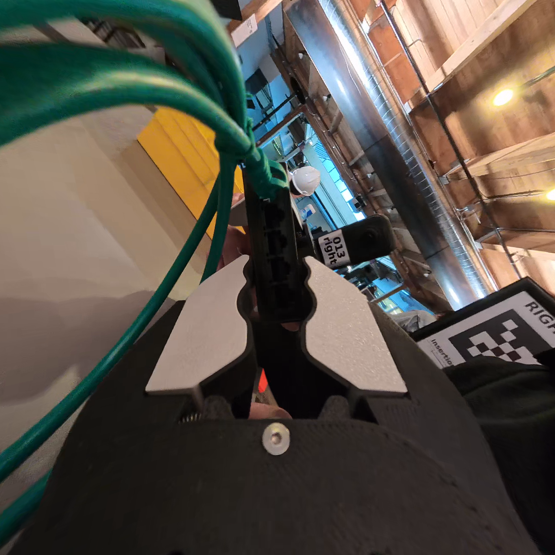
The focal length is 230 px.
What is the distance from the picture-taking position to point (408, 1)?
296.2cm

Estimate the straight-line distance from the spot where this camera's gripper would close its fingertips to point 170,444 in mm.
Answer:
107

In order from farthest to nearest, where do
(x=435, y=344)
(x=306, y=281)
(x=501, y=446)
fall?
(x=435, y=344)
(x=501, y=446)
(x=306, y=281)

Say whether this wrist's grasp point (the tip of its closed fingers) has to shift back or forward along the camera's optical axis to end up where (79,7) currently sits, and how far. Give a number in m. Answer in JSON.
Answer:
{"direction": "back", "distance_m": 0.105}

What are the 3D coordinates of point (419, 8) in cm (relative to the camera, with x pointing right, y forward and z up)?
(176.0, 289.1, 333.9)

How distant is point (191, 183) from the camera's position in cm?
41.4

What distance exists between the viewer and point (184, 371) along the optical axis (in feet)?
0.219

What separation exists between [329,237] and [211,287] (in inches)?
7.77

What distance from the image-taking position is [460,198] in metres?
3.796

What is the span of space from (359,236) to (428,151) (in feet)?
15.369

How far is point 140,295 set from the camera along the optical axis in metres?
0.219

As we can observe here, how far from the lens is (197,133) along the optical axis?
38.4 cm

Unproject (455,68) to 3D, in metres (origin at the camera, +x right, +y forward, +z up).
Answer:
(1.887, 2.470, 2.218)

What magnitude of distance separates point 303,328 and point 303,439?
36 mm

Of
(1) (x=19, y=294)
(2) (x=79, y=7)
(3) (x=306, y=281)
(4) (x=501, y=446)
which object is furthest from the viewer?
(4) (x=501, y=446)

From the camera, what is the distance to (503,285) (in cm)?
394.5

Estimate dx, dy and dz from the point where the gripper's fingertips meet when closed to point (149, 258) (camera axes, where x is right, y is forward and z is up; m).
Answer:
(-0.143, 0.117, 0.011)

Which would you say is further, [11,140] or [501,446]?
[501,446]

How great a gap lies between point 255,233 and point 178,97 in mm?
66

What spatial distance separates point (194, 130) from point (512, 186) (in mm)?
4343

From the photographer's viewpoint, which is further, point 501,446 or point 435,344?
point 435,344

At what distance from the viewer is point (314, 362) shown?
69 mm

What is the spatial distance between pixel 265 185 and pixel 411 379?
0.093 metres

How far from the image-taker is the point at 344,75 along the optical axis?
3650mm

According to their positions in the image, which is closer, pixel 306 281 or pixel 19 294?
pixel 306 281

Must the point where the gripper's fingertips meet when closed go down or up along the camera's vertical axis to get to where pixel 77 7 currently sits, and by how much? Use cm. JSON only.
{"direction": "up", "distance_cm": 3.4}

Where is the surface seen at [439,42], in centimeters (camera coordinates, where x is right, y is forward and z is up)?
(203.1, 291.4, 293.9)
